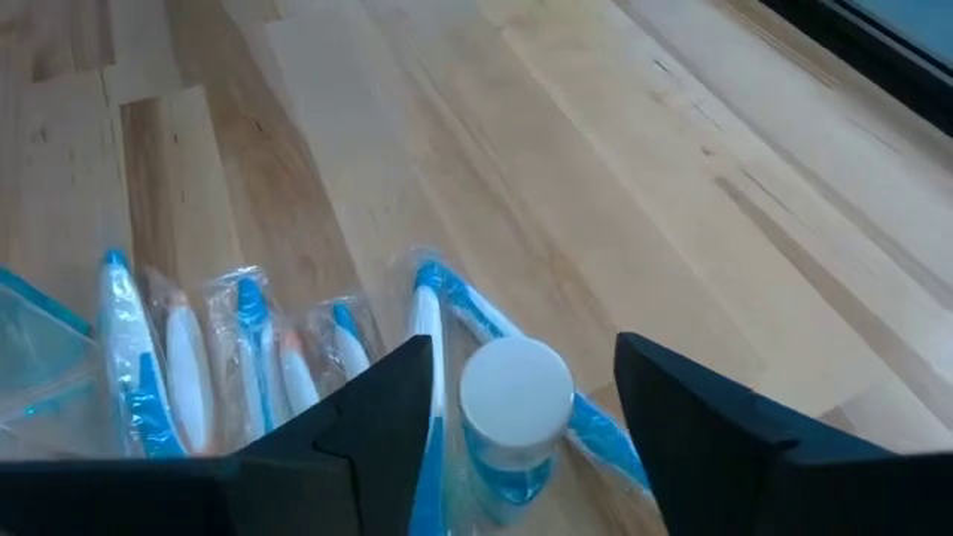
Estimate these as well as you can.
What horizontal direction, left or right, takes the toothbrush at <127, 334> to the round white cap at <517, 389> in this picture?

right

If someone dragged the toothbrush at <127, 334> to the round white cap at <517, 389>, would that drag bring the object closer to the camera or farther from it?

closer

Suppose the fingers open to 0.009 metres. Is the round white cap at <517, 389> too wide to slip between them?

yes

